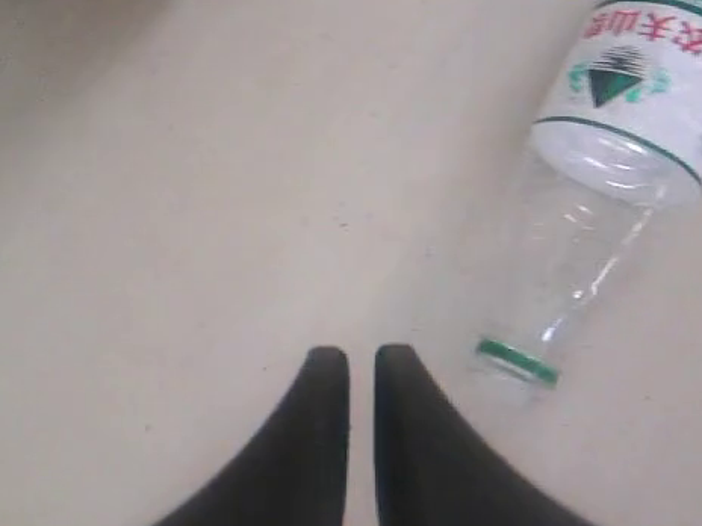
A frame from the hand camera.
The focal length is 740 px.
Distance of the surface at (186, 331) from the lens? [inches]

13.0

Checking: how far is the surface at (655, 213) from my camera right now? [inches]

12.5

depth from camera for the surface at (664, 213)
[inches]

12.5

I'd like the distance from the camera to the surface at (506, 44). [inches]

13.6

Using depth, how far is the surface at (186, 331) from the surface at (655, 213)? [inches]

8.2

